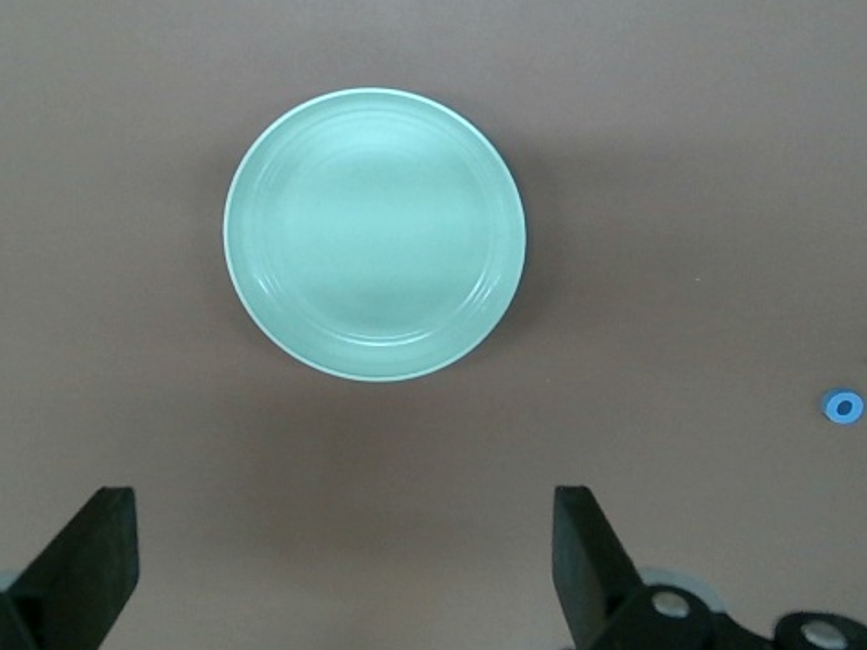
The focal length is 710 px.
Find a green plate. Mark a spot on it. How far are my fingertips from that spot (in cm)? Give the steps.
Where the fingertips would meet: at (347, 502), depth: about 16.4 cm
Green plate: at (376, 213), depth: about 47.7 cm
Forward = object depth - fingertip depth = 47.7 - 16.4 = 31.3 cm
Right of the fingertips: about 0.0 cm
Down from the fingertips: about -7.7 cm
Distance = sqrt(forward^2 + right^2 + down^2) = sqrt(31.3^2 + 0.0^2 + (-7.7)^2) = 32.2 cm
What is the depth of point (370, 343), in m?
0.494
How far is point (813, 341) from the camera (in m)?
0.482
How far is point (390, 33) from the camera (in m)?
0.451
